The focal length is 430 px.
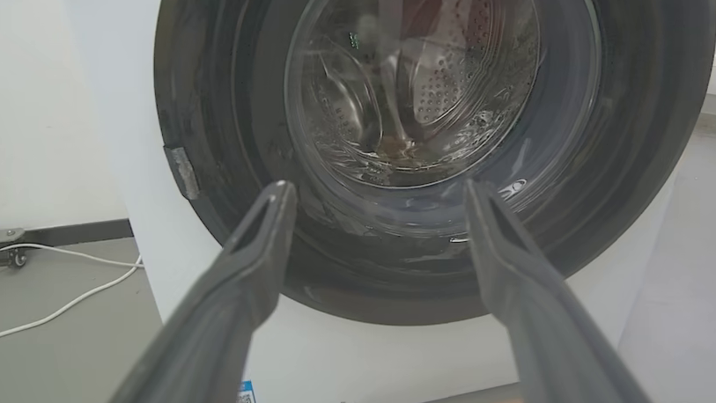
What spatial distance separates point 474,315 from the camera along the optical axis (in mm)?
509

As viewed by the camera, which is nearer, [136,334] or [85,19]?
[85,19]

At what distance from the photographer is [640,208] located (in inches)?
17.99

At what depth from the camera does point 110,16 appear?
0.34 meters

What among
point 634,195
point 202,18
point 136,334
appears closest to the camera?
point 202,18

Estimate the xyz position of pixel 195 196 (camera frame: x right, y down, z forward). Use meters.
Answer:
(-0.139, -0.005, 0.383)

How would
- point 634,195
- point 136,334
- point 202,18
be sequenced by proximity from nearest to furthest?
point 202,18 → point 634,195 → point 136,334

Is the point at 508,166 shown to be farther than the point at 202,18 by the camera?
Yes

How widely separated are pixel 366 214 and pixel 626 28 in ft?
1.02

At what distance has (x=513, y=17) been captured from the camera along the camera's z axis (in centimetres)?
41.2

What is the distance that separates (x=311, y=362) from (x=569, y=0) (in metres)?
0.50

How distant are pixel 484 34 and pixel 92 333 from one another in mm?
893

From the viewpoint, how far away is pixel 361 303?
0.48m

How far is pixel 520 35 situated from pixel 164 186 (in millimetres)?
381

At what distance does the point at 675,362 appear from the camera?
27.78 inches

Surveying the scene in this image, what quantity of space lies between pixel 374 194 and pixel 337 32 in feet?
0.58

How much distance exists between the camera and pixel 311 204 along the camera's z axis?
1.423 ft

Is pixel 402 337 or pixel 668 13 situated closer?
pixel 668 13

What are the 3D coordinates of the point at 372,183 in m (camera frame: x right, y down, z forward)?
(0.017, -0.020, 0.482)

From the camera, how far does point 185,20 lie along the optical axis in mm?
321

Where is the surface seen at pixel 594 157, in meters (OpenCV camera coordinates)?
(0.252, -0.046, 0.442)

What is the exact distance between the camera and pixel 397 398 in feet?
2.08

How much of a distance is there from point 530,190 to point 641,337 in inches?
19.57
